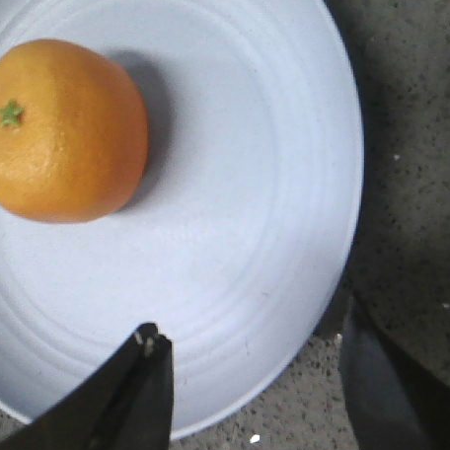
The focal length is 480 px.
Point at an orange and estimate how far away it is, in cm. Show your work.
Pixel: (52, 127)
Opposite edges: (52, 39), (52, 221)
Span in pixels = 221 − 39 = 182 px
Physical span ≈ 7.0 cm
Distance from the camera = focal length × physical span ÷ span in pixels = 480 × 7.0 ÷ 182 = 18.5 cm
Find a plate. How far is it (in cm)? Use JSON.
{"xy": [225, 251], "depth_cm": 21.7}
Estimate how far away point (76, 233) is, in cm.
24.0
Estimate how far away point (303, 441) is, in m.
0.207
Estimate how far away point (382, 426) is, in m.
0.087
